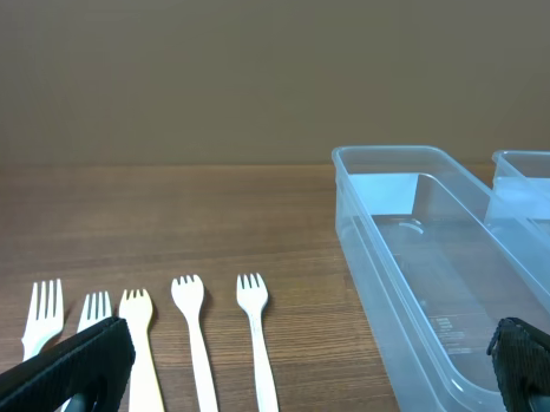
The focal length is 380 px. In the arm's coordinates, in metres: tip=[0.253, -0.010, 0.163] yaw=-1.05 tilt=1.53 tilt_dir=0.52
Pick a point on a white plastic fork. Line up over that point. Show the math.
White plastic fork: at (46, 321)
Spot straight below the gripper: below the image
Error right in the image ≈ -0.216 m
Error up in the image ≈ 0.163 m
Image right, in the arm's axes = (cos(yaw), sin(yaw)) = (cos(-1.05), sin(-1.05)) = (0.498, -0.867)
Image up, in the arm's axes = (-sin(yaw), cos(yaw)) = (0.867, 0.498)
Move = error right · image right + error up · image up = -0.216 · (0.498, -0.867) + 0.163 · (0.867, 0.498) = (0.034, 0.268) m
New position = tip + move = (0.253, -0.010) + (0.034, 0.268) = (0.287, 0.258) m
Length of the move = √(0.034² + 0.268²) = 0.270 m
Already lined up (within 0.02 m)? 0.270 ≥ 0.02, so no
